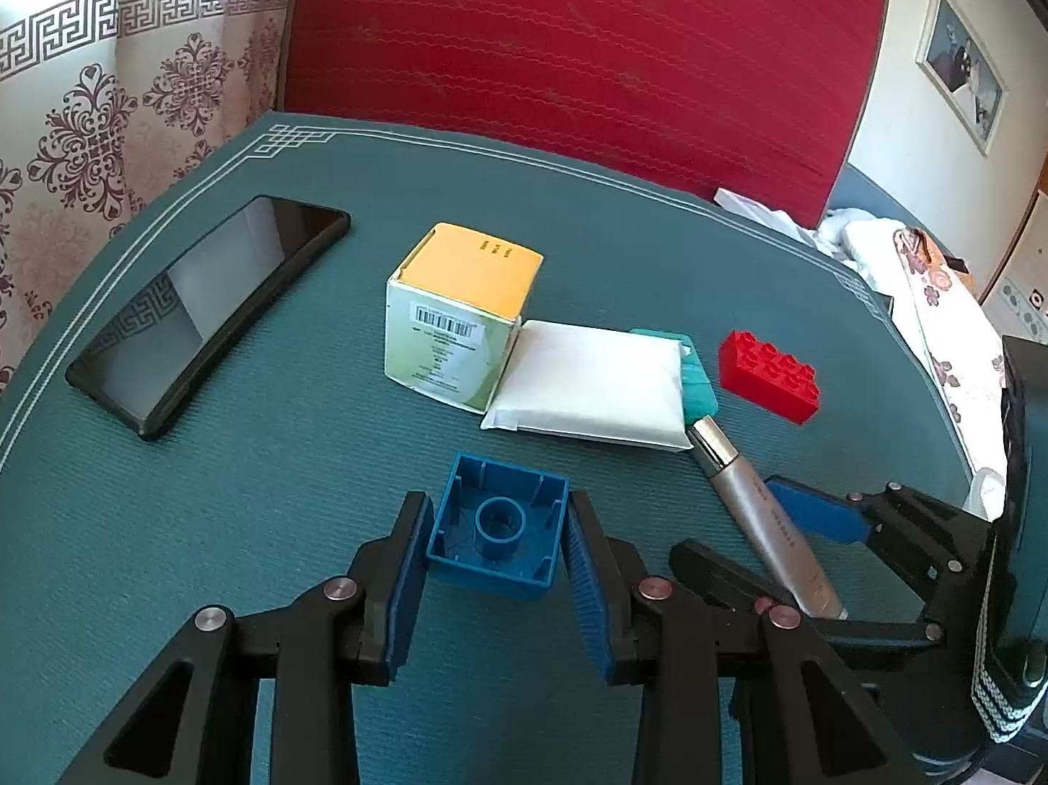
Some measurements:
Q1. Let me know the length of the yellow-topped box near (457,295). Measure in inches.
A1. 2.6 inches

Q2. Width of the yellow-topped box near (457,295) please. Measure in inches.
A2. 1.8 inches

